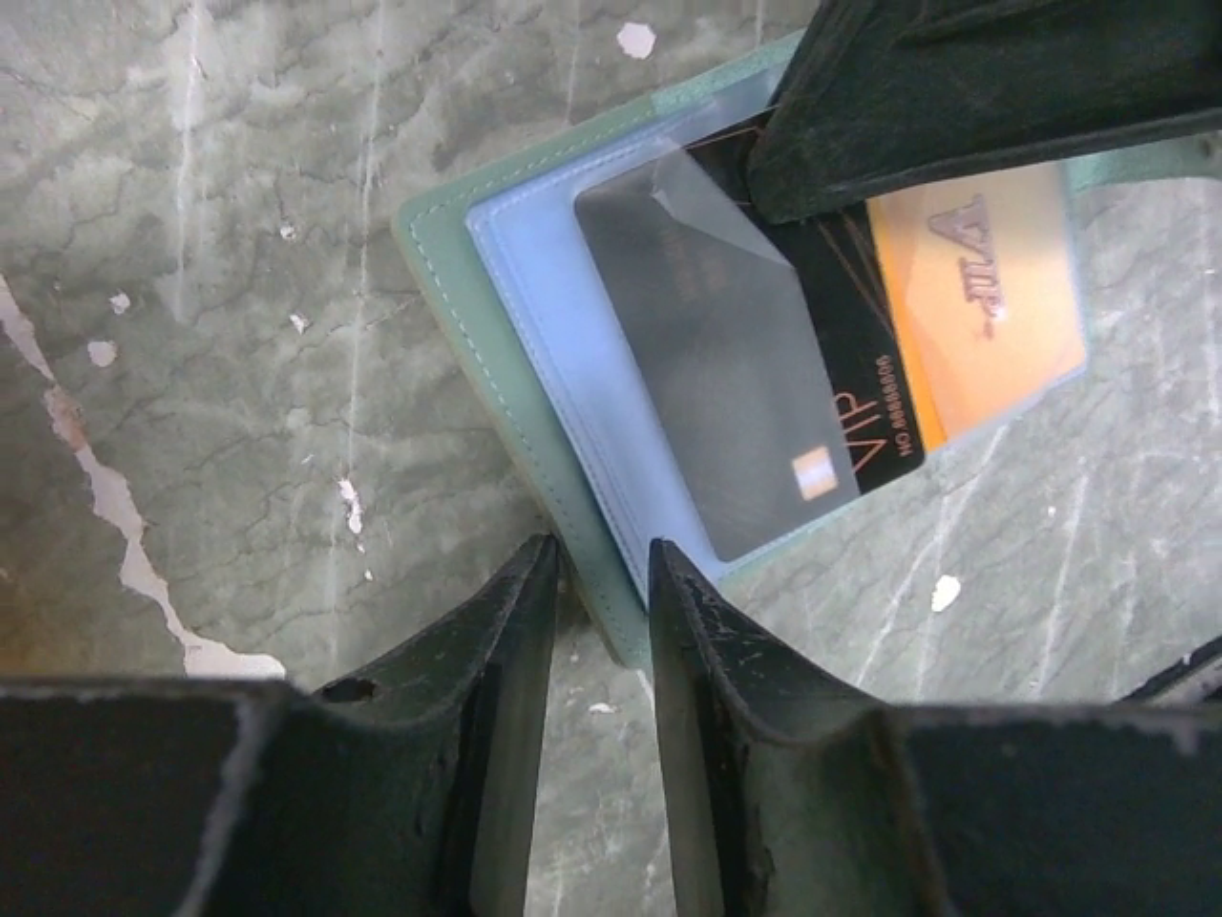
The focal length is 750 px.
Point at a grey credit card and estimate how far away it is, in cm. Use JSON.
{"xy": [711, 306], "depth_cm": 14.7}
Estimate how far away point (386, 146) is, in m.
0.131
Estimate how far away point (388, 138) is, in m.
0.131
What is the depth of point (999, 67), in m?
0.114
